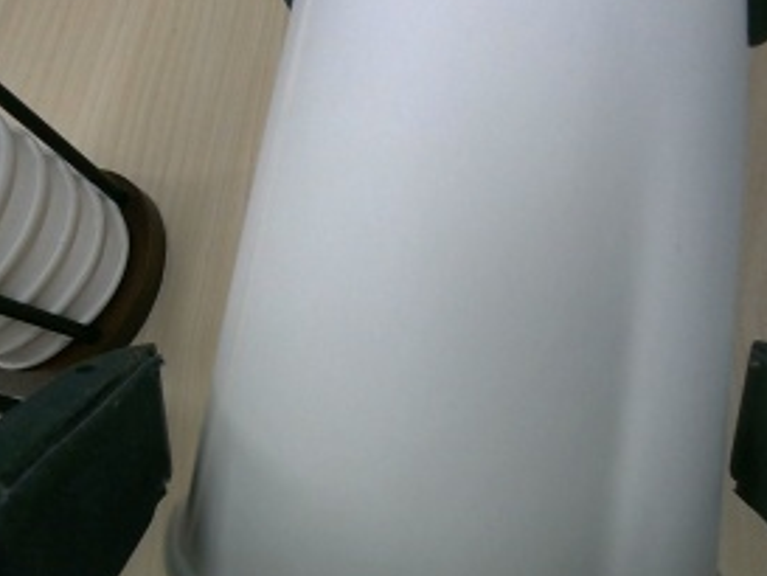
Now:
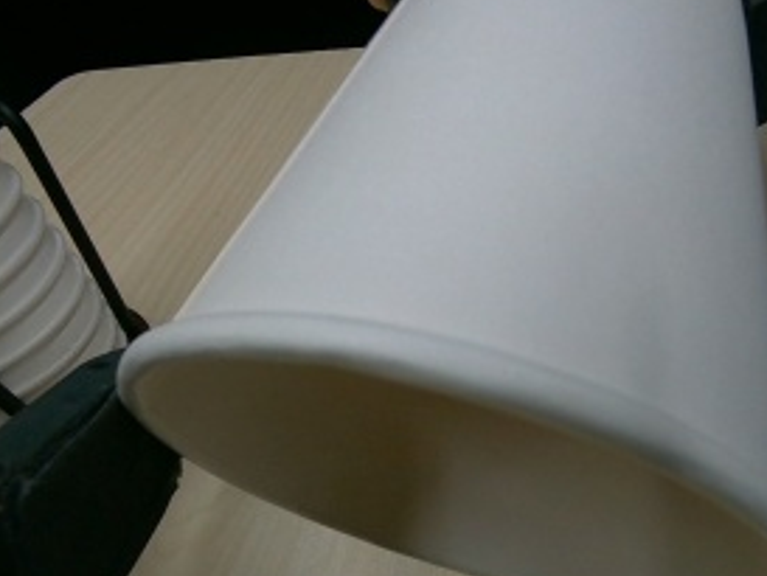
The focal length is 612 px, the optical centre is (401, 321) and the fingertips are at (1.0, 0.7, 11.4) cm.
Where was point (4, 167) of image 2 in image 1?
out of view
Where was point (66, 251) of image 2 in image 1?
[10, 131]
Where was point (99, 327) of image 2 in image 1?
[82, 206]
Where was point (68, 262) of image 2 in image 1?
[19, 144]
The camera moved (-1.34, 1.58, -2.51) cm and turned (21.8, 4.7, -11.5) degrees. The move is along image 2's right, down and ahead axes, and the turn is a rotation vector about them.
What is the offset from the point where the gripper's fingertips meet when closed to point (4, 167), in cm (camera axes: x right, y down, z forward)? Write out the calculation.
Same point in image 1: out of view, so can't triangulate
Depth ≈ 21.8 cm
Right of the camera ≈ -14.3 cm
Down from the camera ≈ -5.6 cm
From the fingertips = (right, down, depth) − fingertips = (-14.3, -5.6, 21.8) − (1.0, 0.7, 11.4) = (-15.3, -6.3, 10.4) cm
Would the fingertips close on that exact spot? no
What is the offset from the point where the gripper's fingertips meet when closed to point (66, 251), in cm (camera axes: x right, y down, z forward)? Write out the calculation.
Same point in image 1: (10, 131)
Lens distortion: small
Without the rotation = (10, 131) rotated by (-21.8, -4.7, 11.5) degrees = (-12, 287)
Shift in x = -12 − 66 = -78 px
Pixels from centre = -12 − 401 = -413 px
Depth = (focal length × move right − pixels from centre × move ahead) ÷ shift = (612 × (-1.34) − (-413) × (-2.51)) ÷ (-78) = (-820.08 − 1036.63) ÷ (-78) = -1856.71 ÷ (-78) = 23.8 cm
Right of the camera ≈ -13.2 cm
Down from the camera ≈ -2.7 cm
From the fingertips = (right, down, depth) − fingertips = (-13.2, -2.7, 23.8) − (1.0, 0.7, 11.4) = (-14.2, -3.4, 12.4) cm
Would the fingertips close on that exact spot? no
